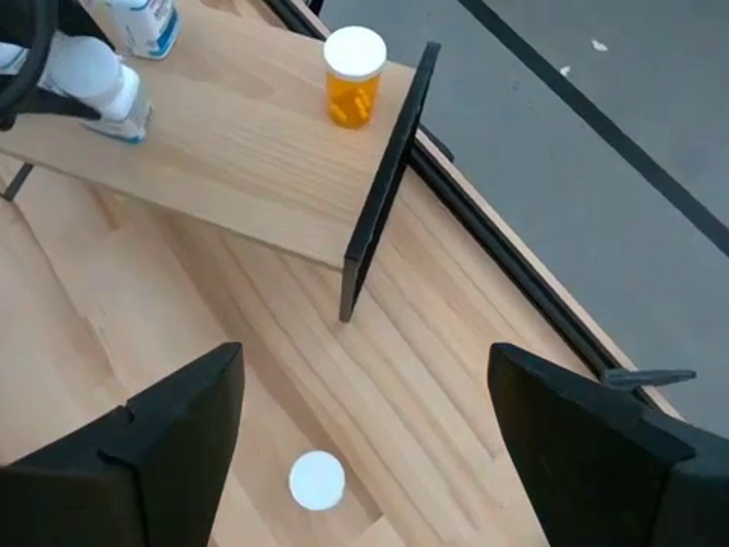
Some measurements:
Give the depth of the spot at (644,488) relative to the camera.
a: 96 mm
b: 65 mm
b
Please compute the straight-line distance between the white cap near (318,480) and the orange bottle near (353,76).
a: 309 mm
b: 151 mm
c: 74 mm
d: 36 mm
a
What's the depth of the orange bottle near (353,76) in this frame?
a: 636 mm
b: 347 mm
b
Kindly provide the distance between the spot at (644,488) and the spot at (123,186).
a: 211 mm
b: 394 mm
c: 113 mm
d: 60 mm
b
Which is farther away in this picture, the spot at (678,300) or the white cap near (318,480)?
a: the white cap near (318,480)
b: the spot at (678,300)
b
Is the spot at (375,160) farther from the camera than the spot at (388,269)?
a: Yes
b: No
b
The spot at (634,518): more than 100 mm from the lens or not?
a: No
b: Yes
a
